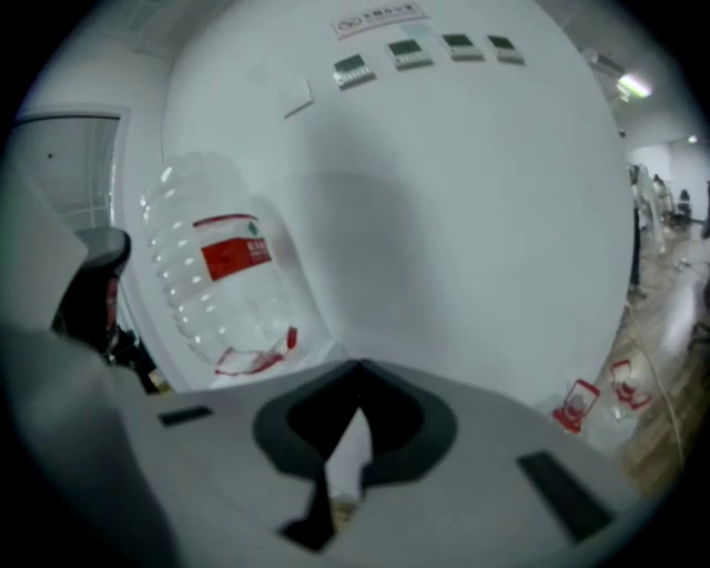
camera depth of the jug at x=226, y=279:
23.4 centimetres
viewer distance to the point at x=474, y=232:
27.6 centimetres
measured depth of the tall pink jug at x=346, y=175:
not found
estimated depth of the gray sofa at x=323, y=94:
not in view
